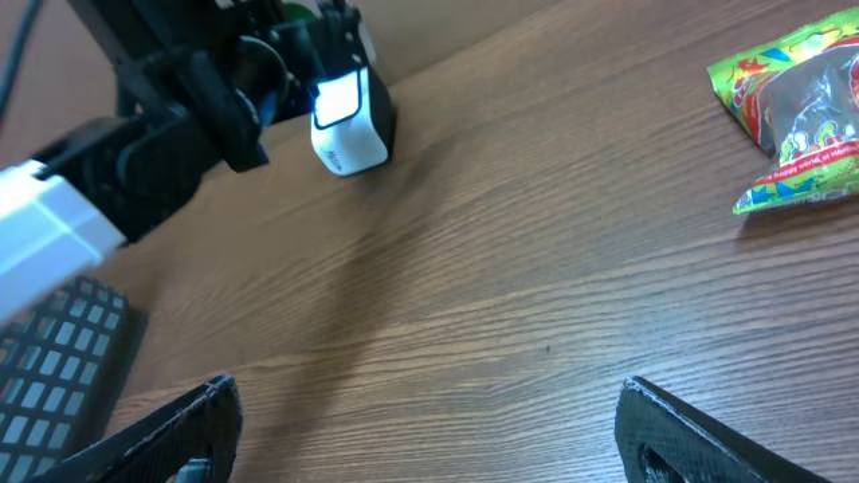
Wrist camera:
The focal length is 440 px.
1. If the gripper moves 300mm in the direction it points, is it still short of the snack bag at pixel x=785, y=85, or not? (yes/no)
No
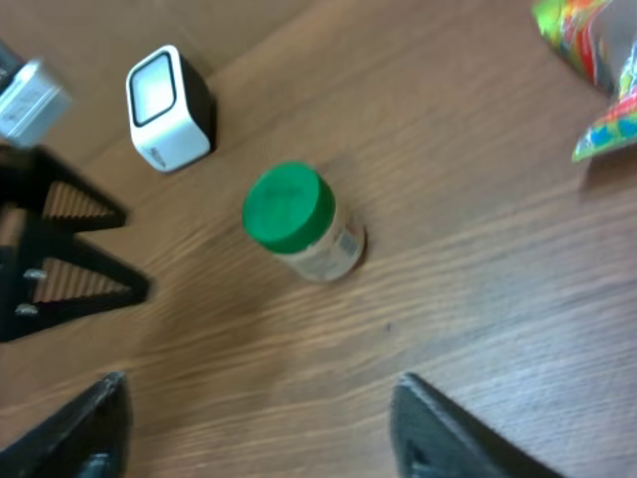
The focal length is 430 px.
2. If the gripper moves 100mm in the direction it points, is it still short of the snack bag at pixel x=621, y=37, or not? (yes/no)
Yes
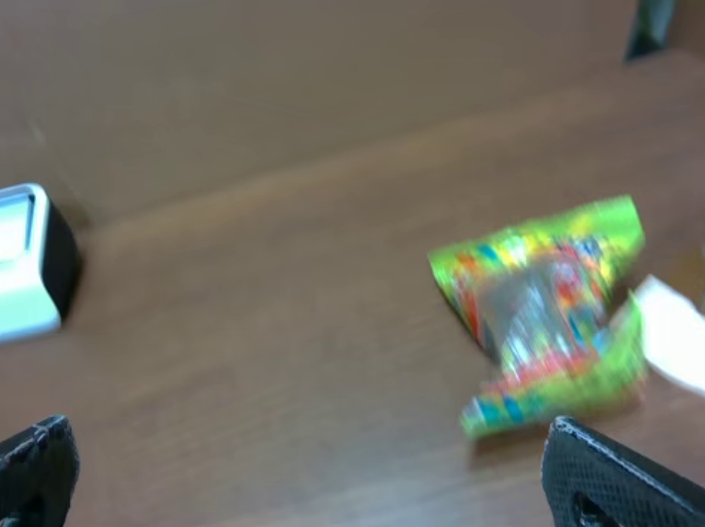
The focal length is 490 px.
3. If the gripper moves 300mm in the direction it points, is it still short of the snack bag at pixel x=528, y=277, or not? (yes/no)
No
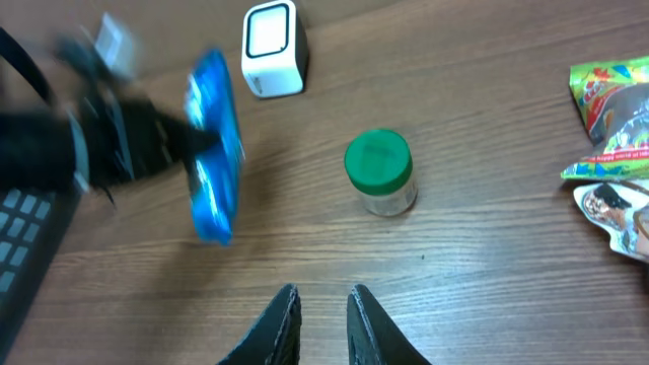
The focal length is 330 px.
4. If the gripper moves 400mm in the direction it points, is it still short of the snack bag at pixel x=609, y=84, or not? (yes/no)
No
